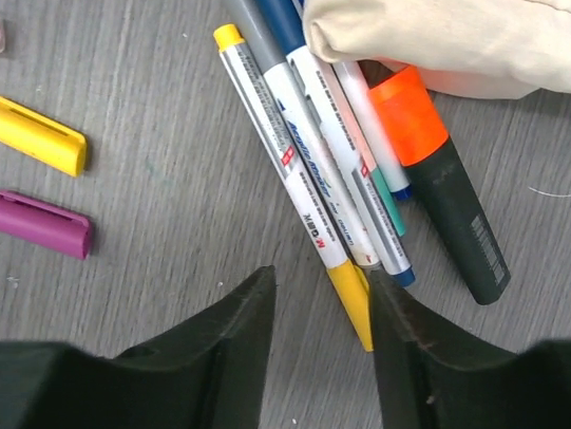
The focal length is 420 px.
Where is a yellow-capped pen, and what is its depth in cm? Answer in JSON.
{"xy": [349, 283], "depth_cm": 17.3}
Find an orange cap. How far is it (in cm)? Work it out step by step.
Position in the image: (415, 130)
Edges: (390, 77), (428, 155)
Size in the image = sqrt((428 - 390)**2 + (155 - 77)**2) = 87 px
Actual size ~ 3.2 cm
Depth = focal length * actual size / size in the image = 420 * 3.2 / 87 = 15.4 cm
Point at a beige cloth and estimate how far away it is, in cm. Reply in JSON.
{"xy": [491, 33], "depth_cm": 12.4}
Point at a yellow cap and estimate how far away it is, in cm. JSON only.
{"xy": [228, 37], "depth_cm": 14.8}
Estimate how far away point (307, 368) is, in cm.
18.7
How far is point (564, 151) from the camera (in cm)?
19.4
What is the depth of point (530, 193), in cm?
19.4
